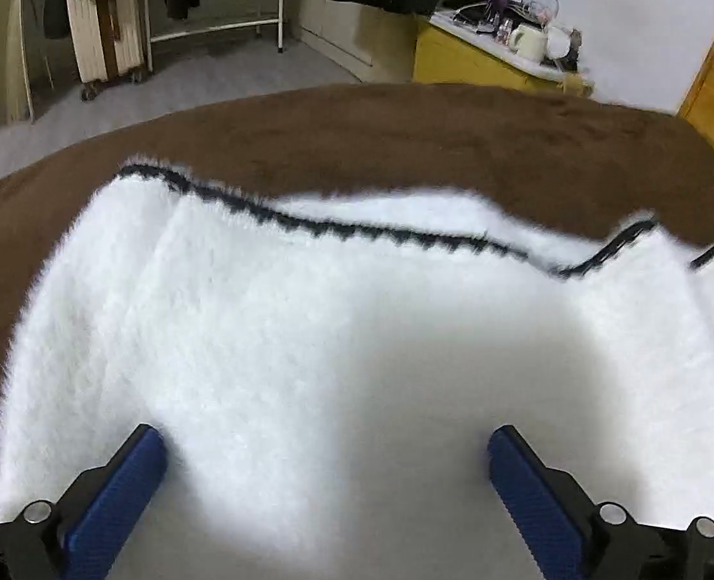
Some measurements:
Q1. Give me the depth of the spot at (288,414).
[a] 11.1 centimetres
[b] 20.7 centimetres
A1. a

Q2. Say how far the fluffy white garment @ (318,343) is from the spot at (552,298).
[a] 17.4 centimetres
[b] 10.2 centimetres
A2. b

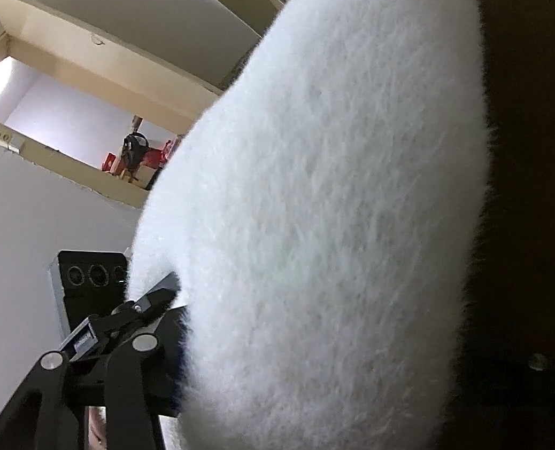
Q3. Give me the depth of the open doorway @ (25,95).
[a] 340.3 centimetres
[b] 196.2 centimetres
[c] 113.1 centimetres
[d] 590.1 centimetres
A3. a

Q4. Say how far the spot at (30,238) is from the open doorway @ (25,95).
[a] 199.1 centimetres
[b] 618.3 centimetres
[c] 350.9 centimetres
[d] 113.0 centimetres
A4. c

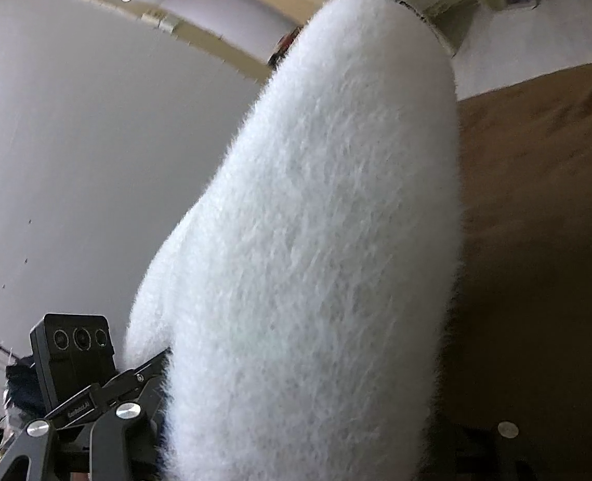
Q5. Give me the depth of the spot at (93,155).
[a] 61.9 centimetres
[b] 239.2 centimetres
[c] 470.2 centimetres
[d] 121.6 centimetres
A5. d

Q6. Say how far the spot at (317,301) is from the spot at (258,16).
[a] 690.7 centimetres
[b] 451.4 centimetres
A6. b

